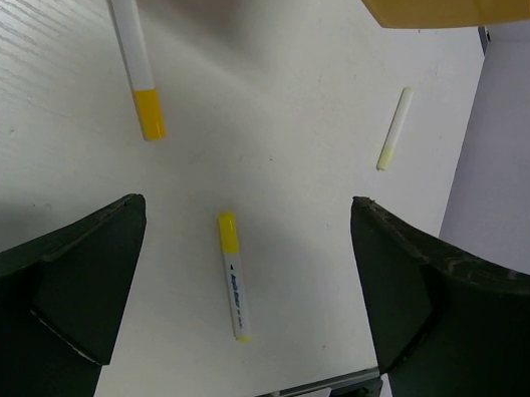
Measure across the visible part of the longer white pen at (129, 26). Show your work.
Actual size ≈ 1.3 cm
Opposite edges: (116, 30), (140, 24)
Size in the image = √((140 − 116)² + (30 − 24)²) = 25 px
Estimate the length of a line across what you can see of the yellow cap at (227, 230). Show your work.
Actual size ≈ 3.3 cm
Opposite edges: (224, 212), (231, 253)
Size in the image = √((231 − 224)² + (253 − 212)²) = 42 px
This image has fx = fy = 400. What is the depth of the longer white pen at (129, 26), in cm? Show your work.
Depth = focal length × actual size / size in the image = 400 × 1.3 / 25 = 20.8 cm
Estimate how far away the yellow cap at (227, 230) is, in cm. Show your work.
Depth = focal length × actual size / size in the image = 400 × 3.3 / 42 = 31.4 cm
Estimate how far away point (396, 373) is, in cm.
9.9
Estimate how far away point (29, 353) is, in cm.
7.7
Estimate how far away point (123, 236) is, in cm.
12.7
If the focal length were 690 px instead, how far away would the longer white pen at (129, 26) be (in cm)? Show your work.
Depth = focal length × actual size / size in the image = 690 × 1.3 / 25 = 35.9 cm
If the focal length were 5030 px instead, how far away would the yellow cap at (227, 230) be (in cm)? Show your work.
Depth = focal length × actual size / size in the image = 5030 × 3.3 / 42 = 395.2 cm
